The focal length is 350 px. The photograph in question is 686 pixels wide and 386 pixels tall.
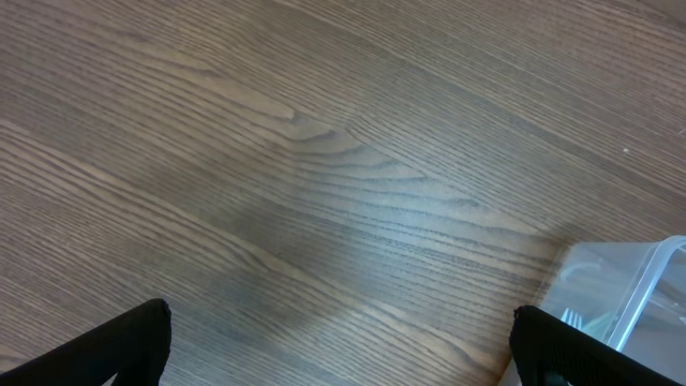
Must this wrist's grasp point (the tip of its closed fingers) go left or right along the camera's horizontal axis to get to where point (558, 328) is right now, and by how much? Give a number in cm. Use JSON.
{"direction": "right", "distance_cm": 4.9}

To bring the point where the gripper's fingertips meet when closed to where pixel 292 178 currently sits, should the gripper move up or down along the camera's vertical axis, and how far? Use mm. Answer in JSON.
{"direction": "up", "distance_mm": 48}

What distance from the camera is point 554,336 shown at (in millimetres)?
77

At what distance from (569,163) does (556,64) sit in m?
0.096

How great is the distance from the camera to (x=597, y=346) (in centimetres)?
6.9

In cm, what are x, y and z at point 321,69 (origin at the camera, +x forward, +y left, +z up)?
(31.7, 2.1, 11.4)

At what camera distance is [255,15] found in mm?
316

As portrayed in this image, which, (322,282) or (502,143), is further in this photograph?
(502,143)

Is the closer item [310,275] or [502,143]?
[310,275]

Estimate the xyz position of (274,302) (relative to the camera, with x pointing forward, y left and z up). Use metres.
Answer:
(0.300, 0.060, -0.094)

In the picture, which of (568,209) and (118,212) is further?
(568,209)

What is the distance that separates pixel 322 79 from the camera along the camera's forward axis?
316 mm

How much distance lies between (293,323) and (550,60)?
344 millimetres

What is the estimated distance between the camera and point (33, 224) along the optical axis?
29.0 cm

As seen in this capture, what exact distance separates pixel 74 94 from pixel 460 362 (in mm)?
413

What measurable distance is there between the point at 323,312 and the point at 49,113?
0.293 m

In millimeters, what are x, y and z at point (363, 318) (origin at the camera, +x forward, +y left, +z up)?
(305, -17, -109)

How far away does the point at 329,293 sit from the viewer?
304 millimetres

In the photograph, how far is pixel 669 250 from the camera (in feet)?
0.730

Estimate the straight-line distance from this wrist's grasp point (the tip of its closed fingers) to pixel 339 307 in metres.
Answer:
0.218

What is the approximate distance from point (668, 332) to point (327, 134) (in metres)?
0.367

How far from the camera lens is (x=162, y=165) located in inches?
11.86

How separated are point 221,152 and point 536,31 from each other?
1.049 feet

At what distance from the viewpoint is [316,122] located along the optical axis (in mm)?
313

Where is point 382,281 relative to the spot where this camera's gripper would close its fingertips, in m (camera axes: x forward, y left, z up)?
(0.213, -0.034, -0.043)
